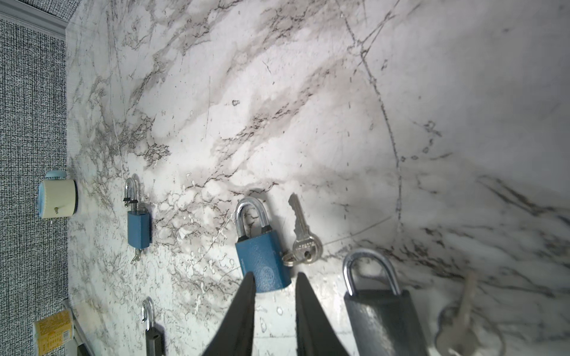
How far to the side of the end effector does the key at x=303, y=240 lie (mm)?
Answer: right: 19 mm
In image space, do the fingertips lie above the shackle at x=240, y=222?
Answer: no
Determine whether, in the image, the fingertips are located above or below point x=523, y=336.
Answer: above
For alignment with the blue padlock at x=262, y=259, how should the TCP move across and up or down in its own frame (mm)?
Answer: left: 8 mm, down: 22 mm
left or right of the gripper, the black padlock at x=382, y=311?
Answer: right
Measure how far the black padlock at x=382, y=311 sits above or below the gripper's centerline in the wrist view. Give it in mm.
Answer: down: 12 mm
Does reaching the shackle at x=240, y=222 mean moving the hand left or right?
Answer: left
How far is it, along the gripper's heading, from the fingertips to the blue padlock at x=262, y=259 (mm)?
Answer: 33 mm
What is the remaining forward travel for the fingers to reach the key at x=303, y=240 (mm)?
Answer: 35 mm
